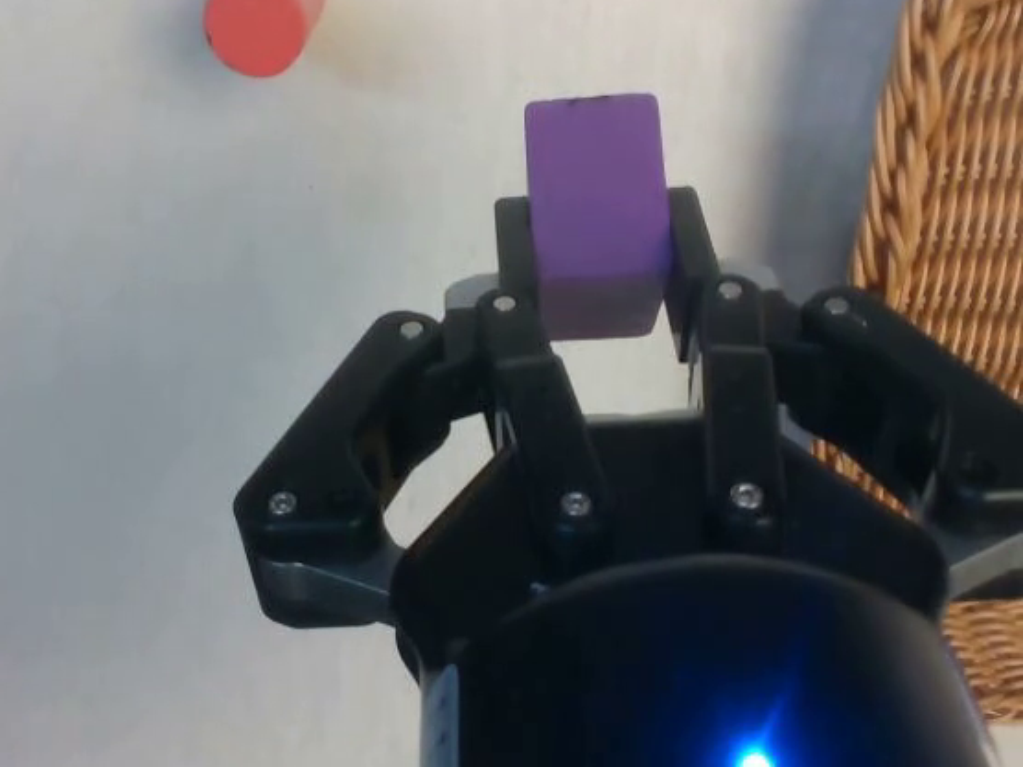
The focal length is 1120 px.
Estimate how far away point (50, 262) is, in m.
0.413
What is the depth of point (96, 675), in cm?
50.9
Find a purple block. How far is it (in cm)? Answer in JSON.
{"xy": [608, 241], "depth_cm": 20.3}
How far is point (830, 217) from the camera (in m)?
0.406
